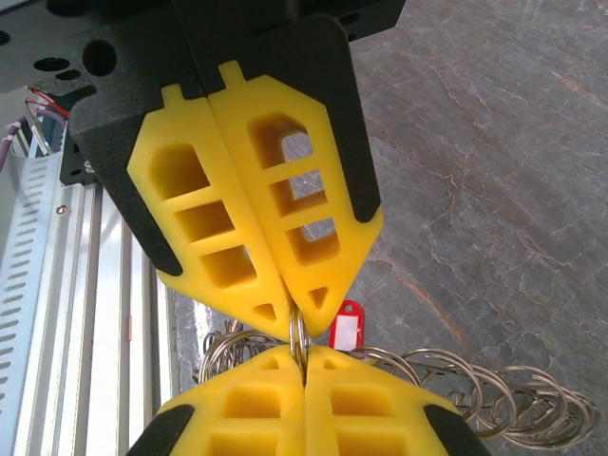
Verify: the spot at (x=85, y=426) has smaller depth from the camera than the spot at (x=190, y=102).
no

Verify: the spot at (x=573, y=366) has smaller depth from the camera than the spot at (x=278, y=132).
no

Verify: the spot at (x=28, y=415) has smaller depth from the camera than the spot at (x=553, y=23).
yes

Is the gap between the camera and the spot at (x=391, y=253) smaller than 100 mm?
no

